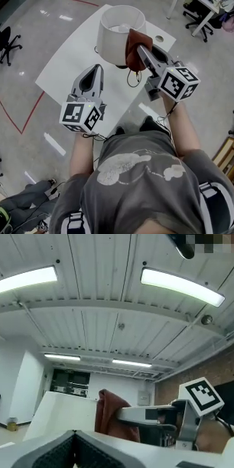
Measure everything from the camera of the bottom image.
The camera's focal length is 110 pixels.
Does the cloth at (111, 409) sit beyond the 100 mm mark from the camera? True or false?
True

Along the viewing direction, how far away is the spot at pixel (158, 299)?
210.7 cm

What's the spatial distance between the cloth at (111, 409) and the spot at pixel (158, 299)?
228.1 cm

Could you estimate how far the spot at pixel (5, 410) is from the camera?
173.9 cm

